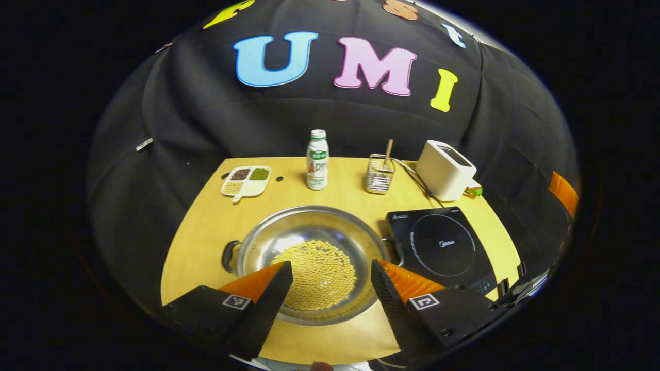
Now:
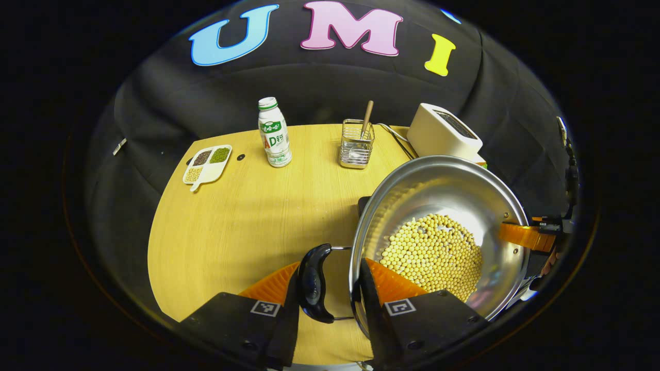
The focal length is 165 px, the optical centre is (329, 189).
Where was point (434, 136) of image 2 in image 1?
[437, 168]
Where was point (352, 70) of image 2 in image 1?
[373, 111]
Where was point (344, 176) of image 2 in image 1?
[370, 200]
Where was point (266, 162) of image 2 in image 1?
[304, 184]
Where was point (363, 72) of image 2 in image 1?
[381, 113]
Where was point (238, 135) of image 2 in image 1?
[274, 159]
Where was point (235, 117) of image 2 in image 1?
[272, 142]
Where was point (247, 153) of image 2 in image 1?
[285, 176]
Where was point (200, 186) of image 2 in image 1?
[241, 198]
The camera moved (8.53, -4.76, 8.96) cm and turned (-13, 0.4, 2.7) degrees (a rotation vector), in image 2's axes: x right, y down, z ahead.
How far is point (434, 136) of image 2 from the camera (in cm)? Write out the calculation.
Match in image 1: (437, 168)
Lens distortion: too large to triangulate
Depth ≈ 35.7 cm
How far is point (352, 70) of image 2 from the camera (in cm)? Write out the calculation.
Match in image 1: (373, 111)
Lens distortion: too large to triangulate
Depth ≈ 44.0 cm
